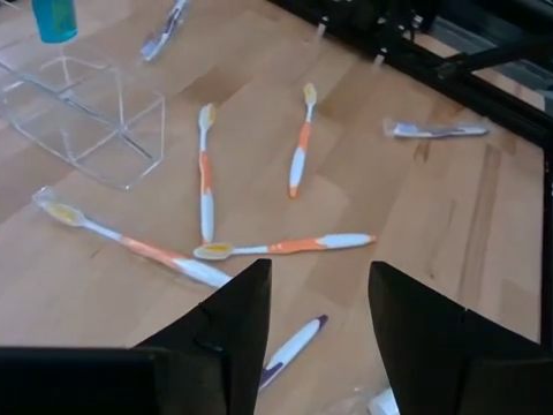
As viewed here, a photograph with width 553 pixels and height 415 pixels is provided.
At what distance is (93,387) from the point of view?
1.44 inches

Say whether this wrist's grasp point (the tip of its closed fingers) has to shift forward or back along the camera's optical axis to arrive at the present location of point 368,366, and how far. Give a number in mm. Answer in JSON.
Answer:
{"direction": "forward", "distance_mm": 202}

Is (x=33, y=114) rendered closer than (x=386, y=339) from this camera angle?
No

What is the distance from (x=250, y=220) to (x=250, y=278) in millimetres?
276

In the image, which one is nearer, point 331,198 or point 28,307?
point 28,307

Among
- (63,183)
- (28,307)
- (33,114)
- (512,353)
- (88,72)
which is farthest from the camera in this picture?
(88,72)

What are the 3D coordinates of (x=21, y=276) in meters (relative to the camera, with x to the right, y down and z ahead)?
(-0.194, 0.052, 0.285)

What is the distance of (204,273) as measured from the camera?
0.314m

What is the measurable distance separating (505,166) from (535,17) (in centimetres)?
54.8

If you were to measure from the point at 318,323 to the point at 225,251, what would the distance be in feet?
0.335

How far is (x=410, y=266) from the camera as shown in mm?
383

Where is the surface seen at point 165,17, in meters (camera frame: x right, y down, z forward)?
(-0.157, -0.269, 0.531)

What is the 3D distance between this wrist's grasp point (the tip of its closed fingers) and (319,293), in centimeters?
23.9

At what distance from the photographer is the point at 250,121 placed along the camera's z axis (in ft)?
1.472

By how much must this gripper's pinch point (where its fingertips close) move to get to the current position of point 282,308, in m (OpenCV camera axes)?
(-0.007, 0.067, 0.213)

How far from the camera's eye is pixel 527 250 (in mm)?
442

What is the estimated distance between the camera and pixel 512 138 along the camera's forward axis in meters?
0.581

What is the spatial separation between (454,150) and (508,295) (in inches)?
8.58

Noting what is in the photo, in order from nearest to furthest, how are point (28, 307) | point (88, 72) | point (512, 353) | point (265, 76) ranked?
point (512, 353) < point (28, 307) < point (88, 72) < point (265, 76)

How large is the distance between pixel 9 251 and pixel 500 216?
1.721ft

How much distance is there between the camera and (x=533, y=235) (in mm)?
461

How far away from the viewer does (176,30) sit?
1.704 ft

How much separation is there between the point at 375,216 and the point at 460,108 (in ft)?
1.013

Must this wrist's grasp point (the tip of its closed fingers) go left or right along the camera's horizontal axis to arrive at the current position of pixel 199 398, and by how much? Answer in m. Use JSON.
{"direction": "left", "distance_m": 0.022}

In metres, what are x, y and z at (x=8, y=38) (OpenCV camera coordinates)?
(-0.304, -0.192, 0.427)

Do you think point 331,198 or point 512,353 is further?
point 331,198

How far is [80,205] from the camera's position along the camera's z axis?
0.331 m
